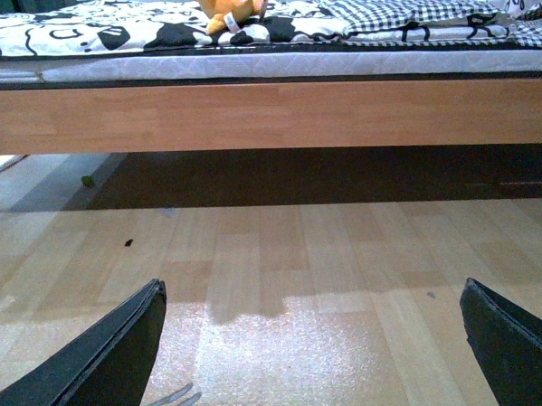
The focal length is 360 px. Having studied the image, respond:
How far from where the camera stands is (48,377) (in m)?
0.066

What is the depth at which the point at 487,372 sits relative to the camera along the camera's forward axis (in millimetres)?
90

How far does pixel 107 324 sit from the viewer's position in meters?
0.081

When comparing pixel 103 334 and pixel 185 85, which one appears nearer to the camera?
pixel 103 334

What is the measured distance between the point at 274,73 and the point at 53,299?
2.562ft

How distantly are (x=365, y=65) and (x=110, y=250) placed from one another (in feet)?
2.807

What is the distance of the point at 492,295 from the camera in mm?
90

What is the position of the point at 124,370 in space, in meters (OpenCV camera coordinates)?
(-0.032, 0.037, 0.079)

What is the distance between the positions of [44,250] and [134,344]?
1.147 metres

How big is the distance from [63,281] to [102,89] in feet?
1.648

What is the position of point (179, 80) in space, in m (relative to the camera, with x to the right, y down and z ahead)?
(-0.231, -0.309, 0.918)

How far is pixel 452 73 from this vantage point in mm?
916

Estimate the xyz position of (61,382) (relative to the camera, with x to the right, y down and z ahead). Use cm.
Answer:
(-3.8, 3.3, 6.5)

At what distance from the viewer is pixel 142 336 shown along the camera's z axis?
0.086 meters

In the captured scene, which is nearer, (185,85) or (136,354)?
(136,354)

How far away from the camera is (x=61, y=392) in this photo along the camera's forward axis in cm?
6.3

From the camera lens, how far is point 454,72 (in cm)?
91.5

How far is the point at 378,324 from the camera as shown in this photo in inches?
30.92

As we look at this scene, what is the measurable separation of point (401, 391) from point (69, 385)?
69.6 centimetres
